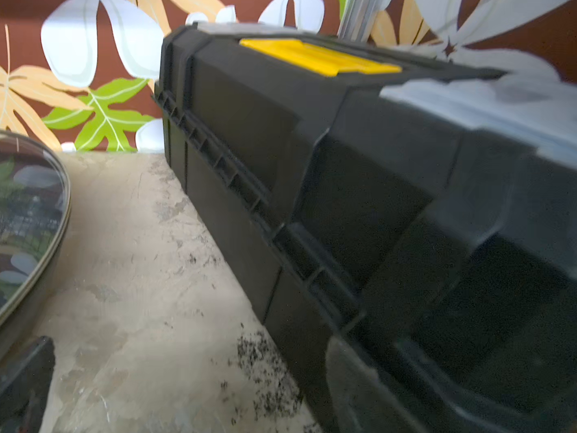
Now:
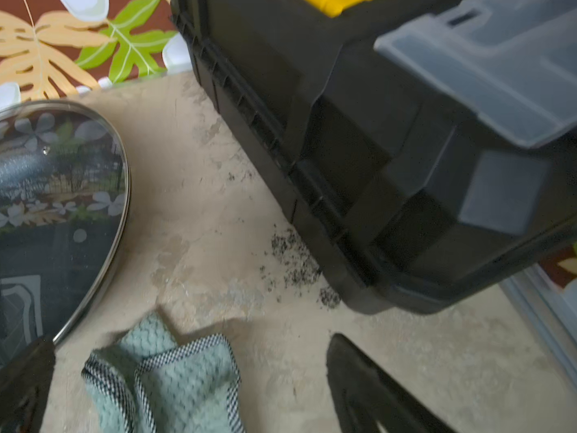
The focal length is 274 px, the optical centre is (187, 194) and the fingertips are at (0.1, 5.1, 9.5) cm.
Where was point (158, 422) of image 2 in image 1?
out of view
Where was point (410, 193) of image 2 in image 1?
[477, 240]
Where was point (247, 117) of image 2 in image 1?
[224, 179]
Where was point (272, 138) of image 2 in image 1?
[254, 199]
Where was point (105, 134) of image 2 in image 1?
[53, 185]
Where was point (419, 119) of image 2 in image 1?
[463, 150]
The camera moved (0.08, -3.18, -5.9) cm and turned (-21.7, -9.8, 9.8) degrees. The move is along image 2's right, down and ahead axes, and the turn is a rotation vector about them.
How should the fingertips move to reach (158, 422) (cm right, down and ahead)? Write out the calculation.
Same point in image 1: out of view, so can't triangulate
Estimated depth ≈ 22.7 cm
Right of the camera ≈ -2.4 cm
Down from the camera ≈ 17.6 cm
Offset = (right, down, depth) − fingertips = (-2.4, 17.6, 22.7) − (0.1, 5.1, 9.5) = (-2.5, 12.5, 13.2) cm
Between the fingers? no
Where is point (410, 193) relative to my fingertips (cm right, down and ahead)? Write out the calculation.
Same point in image 1: (477, 240)
Lens distortion: small
Without the rotation = (477, 240) rotated by (21.7, 9.8, -9.8) degrees = (615, 62)
Shift in x = 615 − 410 = 205 px
Pixels from centre = 615 − 187 = 428 px
Depth = (focal length × move right − pixels from centre × move ahead) / shift = (274 × 0.08 − 428 × (-5.9)) / 205 = (21.92 − (-2525.2)) / 205 = 2547.12 / 205 = 12.4 cm
Right of the camera = (x − centre x) × depth / focal length = (410 − 187) × 12.4 / 274 = 10.1 cm
Down from the camera = (y − centre y) × depth / focal length = (193 − 194) × 12.4 / 274 = 0.0 cm
Offset = (right, down, depth) − fingertips = (10.1, 0.0, 12.4) − (0.1, 5.1, 9.5) = (10.0, -5.1, 2.9) cm
Between the fingers? no
